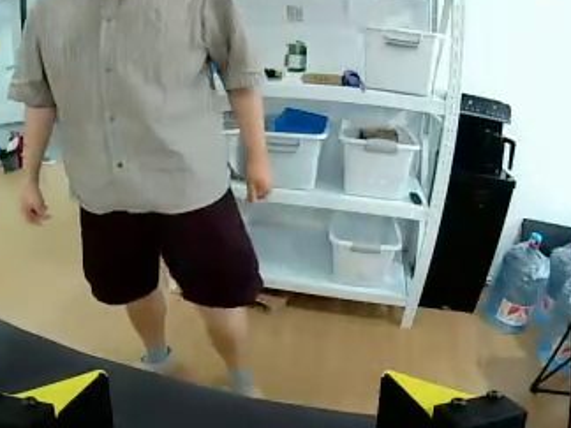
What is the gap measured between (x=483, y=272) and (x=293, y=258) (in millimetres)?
914

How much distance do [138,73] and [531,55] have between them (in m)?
1.810

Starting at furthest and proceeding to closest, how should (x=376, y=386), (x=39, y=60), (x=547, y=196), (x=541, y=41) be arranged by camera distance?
(x=547, y=196)
(x=541, y=41)
(x=376, y=386)
(x=39, y=60)

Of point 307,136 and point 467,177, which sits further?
point 467,177

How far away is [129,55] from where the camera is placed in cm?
61.0

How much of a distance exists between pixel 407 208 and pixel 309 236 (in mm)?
672

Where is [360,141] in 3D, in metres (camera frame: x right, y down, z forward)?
(0.269, -0.261, 1.306)

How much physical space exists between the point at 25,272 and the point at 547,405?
2733 millimetres

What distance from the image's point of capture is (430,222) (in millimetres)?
1368

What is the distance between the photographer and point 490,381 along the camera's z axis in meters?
1.241

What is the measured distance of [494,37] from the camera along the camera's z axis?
147.3 cm

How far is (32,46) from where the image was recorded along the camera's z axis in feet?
1.981

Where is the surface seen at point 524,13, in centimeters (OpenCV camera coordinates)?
(121.1, -103.3, 138.6)

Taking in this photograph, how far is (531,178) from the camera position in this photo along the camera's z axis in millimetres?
1669

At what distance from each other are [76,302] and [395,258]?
158.2cm

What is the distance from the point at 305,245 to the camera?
185.1 cm

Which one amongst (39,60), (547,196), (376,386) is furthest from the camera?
(547,196)

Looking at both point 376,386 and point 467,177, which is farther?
point 467,177

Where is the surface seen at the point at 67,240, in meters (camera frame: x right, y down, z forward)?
(-1.411, 0.150, 2.130)

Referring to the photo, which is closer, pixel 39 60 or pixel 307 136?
pixel 39 60

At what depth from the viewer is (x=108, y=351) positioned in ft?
4.413

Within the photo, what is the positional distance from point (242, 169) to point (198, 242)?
727 millimetres

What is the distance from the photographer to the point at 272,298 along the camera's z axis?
164.9cm
